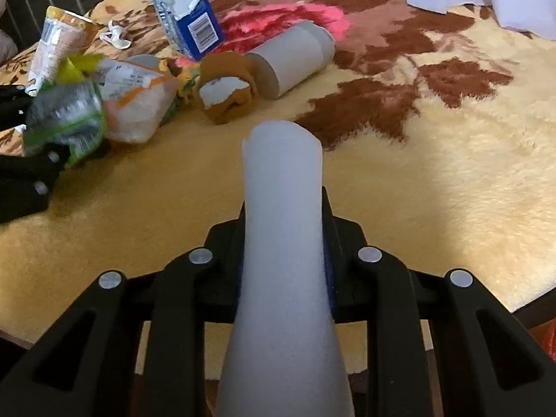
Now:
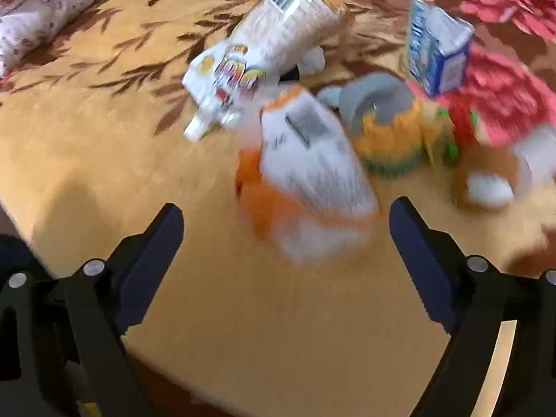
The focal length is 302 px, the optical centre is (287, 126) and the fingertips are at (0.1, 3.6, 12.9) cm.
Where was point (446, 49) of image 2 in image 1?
[181, 15]
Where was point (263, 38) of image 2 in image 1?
[41, 67]
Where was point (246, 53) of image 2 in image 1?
[35, 83]
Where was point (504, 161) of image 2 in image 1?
[226, 64]
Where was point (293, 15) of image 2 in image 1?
[52, 42]
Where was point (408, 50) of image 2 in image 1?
[167, 34]
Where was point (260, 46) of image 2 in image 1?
[40, 74]
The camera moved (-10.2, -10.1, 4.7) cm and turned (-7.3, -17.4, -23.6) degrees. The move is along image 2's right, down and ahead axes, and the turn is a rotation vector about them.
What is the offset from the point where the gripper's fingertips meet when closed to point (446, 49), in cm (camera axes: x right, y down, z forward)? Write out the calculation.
Same point in image 1: (181, 15)
Lens distortion: too large to triangulate
Depth by eye: about 23.2 cm
Right of the camera: about 13.9 cm
Down from the camera: about -6.8 cm
From the fingertips = (right, down, depth) - fingertips = (13.9, -6.8, 23.2) - (0.1, 3.6, 12.9) = (13.8, -10.4, 10.3) cm
Between the fingers? no
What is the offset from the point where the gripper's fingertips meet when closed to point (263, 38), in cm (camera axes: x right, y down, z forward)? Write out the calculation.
Same point in image 1: (41, 67)
Lens distortion: too large to triangulate
Depth by eye: about 21.0 cm
Right of the camera: about -1.7 cm
Down from the camera: about -6.4 cm
From the fingertips = (right, down, depth) - fingertips = (-1.7, -6.4, 21.0) - (0.1, 3.6, 12.9) = (-1.8, -10.0, 8.1) cm
Between the fingers? no
